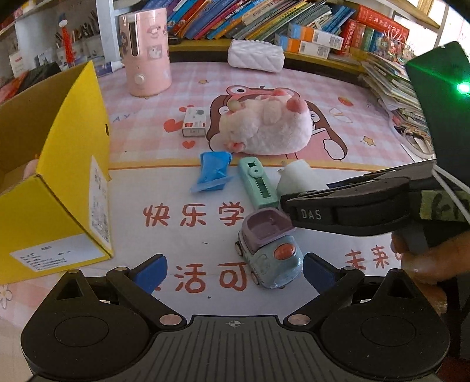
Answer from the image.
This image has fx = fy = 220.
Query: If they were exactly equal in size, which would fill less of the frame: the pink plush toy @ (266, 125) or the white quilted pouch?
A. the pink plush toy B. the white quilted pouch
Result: B. the white quilted pouch
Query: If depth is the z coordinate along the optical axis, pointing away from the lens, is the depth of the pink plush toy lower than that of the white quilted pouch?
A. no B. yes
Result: B. yes
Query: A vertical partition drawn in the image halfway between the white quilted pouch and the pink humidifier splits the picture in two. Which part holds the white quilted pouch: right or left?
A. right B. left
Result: A. right
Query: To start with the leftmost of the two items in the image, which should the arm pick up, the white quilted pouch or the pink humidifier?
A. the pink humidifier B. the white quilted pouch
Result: A. the pink humidifier
